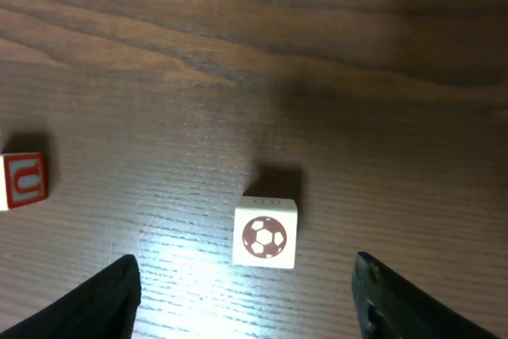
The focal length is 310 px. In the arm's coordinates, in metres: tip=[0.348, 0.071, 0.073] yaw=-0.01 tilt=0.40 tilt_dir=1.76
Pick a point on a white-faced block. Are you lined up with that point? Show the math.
White-faced block: pixel (264, 241)
Going straight down, the gripper lands at: (249, 237)
Offset right in the image ≈ 0.007 m
Offset up in the image ≈ -0.002 m
Image right, in the arm's axes = (cos(yaw), sin(yaw)) = (cos(-0.01), sin(-0.01)) = (1.000, -0.010)
Image up, in the arm's axes = (-sin(yaw), cos(yaw)) = (0.010, 1.000)
Move = offset right × image right + offset up × image up = 0.007 × (1.000, -0.010) + (-0.002) × (0.010, 1.000) = (0.007, -0.002) m
New position = tip + move = (0.348, 0.071) + (0.007, -0.002) = (0.355, 0.069) m
Distance to move = √(0.007² + (-0.002)²) = 0.007 m
Lined up (within 0.02 m)? 0.007 < 0.02, so yes
